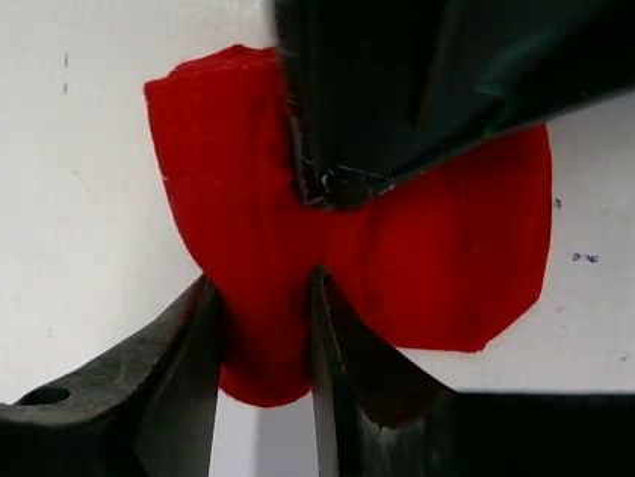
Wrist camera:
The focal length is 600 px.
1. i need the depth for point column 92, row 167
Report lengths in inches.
6.7 in
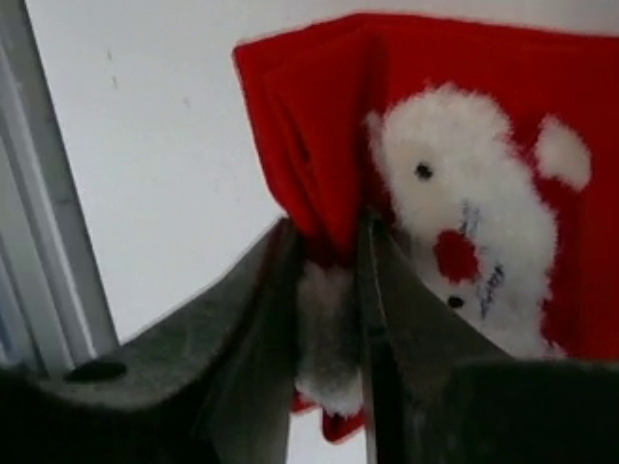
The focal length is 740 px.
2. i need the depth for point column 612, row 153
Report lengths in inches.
4.5 in
